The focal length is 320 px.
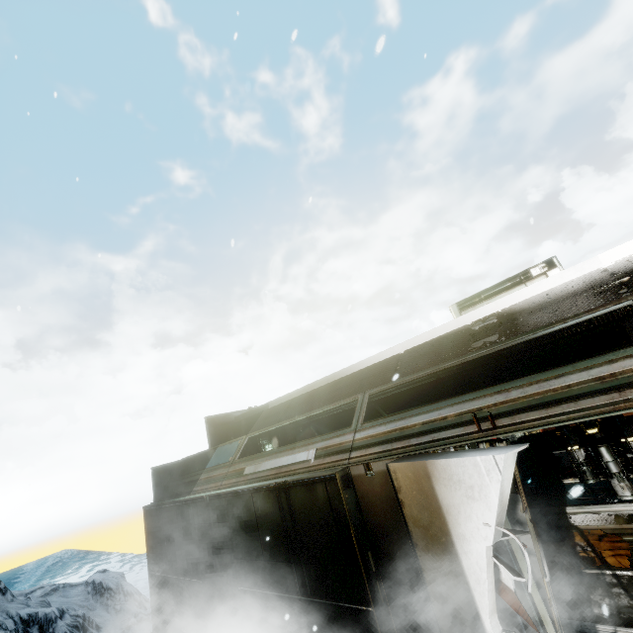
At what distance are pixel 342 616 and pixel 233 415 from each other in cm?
808

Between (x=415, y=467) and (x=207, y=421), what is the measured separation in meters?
9.04

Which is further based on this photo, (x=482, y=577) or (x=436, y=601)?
(x=436, y=601)

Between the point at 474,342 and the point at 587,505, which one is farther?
the point at 587,505

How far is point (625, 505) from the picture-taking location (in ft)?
22.6

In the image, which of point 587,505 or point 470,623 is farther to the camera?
point 587,505

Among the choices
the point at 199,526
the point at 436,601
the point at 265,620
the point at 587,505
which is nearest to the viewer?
the point at 436,601

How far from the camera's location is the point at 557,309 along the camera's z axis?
15.0 feet

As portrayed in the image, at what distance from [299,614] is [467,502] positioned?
11.5ft

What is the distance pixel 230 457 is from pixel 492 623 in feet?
19.0

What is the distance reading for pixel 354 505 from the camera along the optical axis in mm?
4137

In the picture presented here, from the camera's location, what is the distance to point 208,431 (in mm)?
10461

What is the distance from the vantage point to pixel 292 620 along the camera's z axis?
4508 millimetres

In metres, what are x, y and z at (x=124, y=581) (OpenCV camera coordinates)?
(-7.24, 9.96, 11.91)

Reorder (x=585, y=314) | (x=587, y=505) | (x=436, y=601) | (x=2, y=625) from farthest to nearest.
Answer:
(x=2, y=625)
(x=587, y=505)
(x=585, y=314)
(x=436, y=601)

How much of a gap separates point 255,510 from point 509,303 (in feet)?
18.5

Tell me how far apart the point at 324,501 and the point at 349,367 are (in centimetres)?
398

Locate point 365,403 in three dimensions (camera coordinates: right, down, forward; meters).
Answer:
(0.78, 1.39, 5.07)

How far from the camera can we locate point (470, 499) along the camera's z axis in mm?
2594

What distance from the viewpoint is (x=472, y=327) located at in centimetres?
580

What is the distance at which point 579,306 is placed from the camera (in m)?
4.33

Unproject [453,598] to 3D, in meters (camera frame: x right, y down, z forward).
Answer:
(1.23, 2.53, 2.84)

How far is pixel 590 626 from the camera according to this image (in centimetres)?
461
